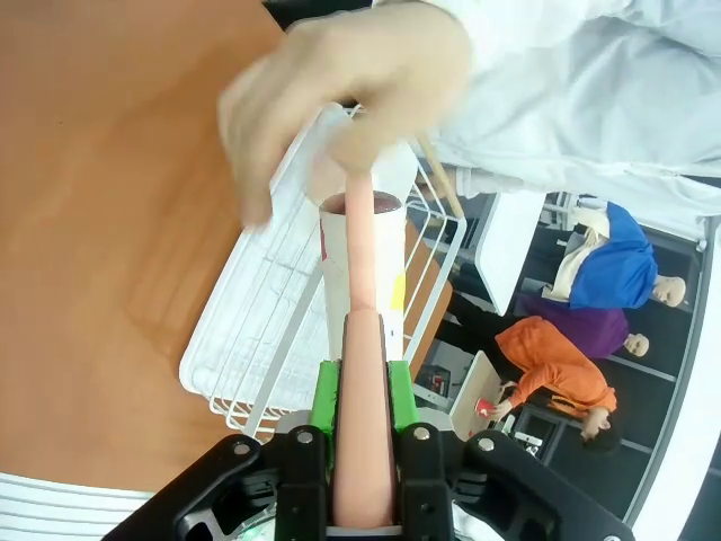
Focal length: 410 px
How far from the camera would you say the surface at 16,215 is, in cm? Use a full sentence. Relative to the camera, the surface at 16,215 sits at a depth of 25.7 cm.
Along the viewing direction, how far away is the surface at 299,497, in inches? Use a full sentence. The surface at 299,497 appears at a camera distance of 3.3 in.
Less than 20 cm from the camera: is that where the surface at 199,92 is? Nope
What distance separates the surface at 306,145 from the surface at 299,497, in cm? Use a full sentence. A straight line from the surface at 306,145 to the surface at 299,497 would be 48.0 cm long.
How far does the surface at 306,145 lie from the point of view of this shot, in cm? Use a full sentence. In this image, the depth of the surface at 306,145 is roughly 50.8 cm.
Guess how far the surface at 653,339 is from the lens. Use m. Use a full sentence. In this image, the depth of the surface at 653,339 is roughly 3.915 m.
